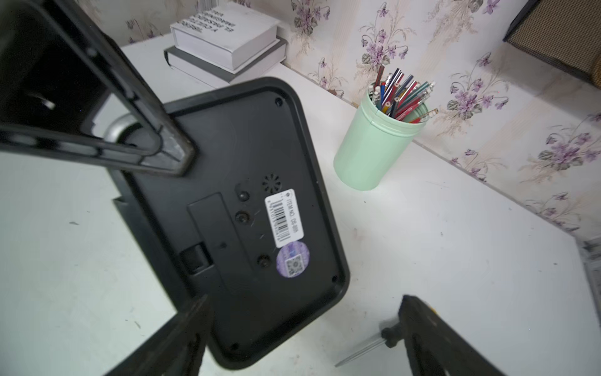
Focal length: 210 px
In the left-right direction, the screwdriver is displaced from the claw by 5 inches right.
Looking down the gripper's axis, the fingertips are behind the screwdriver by 4 inches.
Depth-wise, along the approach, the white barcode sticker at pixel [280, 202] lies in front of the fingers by 2 inches.
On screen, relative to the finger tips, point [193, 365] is lower.
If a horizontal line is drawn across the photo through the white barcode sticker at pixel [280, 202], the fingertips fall below it.
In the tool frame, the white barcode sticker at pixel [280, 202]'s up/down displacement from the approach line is 1 inch up.
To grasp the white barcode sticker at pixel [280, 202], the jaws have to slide left.
